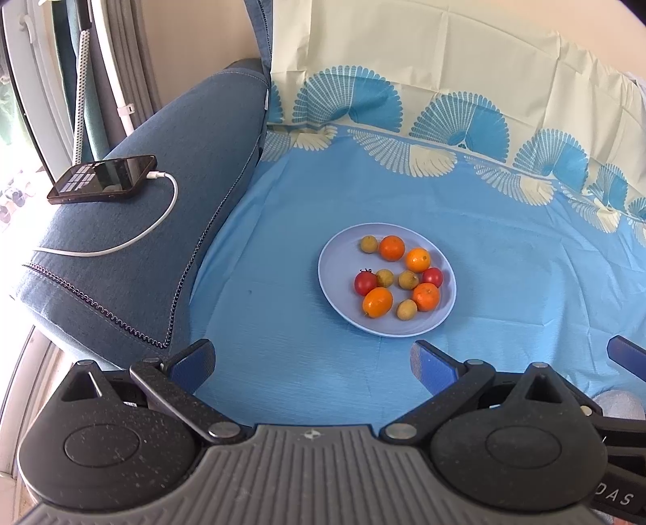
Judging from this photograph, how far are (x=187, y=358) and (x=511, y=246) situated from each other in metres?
0.558

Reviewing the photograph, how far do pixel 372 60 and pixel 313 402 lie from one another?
66.4 centimetres

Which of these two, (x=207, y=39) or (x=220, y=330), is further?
(x=207, y=39)

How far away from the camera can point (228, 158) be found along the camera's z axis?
1.531 feet

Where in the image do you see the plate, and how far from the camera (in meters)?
[337, 263], 0.422 meters

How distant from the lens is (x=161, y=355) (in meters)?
0.281

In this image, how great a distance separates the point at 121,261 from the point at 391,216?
1.367 ft

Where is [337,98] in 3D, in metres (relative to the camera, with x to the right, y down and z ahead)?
(0.050, -0.388, 0.599)

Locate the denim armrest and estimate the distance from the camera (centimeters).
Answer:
(133, 275), 26.7 centimeters

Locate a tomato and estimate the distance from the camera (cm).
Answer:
[364,282], 38.4 cm

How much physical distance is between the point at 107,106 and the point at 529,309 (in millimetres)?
1064

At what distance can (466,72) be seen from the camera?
0.516m

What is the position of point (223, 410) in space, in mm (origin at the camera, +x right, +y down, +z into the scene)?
(-104, 158, 301)

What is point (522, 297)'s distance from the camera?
0.403 meters

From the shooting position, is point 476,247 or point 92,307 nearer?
point 92,307

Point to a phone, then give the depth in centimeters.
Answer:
(103, 179), 28.5 centimeters

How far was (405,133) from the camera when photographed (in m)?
0.645

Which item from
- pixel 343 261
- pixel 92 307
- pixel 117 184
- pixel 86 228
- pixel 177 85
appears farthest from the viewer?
pixel 177 85

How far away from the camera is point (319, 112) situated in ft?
2.042

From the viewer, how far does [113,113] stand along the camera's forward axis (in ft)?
1.982

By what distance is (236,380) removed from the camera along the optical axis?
0.324m
